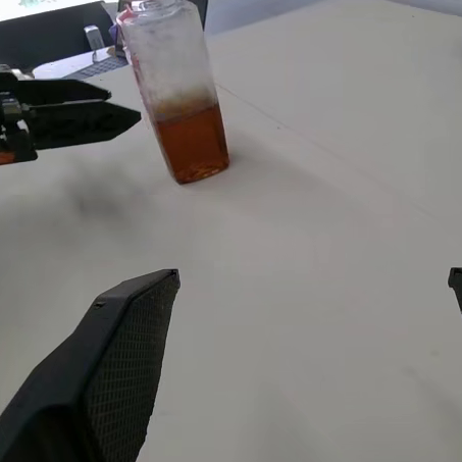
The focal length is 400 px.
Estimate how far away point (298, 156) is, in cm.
37.1
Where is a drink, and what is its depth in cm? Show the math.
Pixel: (192, 139)
Edge pixels: (186, 115), (203, 177)
Apparent size = sqrt((203 - 186)**2 + (177 - 115)**2) = 64 px
True size ~ 5.7 cm
Depth = focal length * true size / apparent size = 400 * 5.7 / 64 = 35.6 cm
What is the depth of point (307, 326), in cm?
23.3
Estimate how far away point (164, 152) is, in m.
0.332
